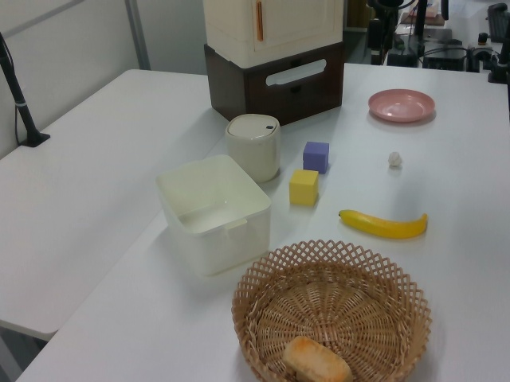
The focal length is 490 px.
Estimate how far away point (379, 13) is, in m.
0.99
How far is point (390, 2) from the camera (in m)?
0.97
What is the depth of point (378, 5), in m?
0.98
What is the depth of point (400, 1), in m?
0.98
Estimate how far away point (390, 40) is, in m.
1.09
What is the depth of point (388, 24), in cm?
100.6
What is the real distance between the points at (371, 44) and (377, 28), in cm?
3.5
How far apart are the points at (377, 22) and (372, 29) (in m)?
0.02
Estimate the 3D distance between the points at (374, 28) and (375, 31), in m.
0.01
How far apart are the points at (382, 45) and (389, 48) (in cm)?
10.6
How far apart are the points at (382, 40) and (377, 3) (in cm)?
7.5
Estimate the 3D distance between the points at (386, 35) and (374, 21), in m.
0.05
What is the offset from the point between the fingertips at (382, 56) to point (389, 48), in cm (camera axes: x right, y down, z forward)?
2.3, -2.5, 2.6
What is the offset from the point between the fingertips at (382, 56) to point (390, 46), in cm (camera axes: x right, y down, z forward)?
2.4, -2.8, 2.3
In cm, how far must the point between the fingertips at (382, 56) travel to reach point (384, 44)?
4.4
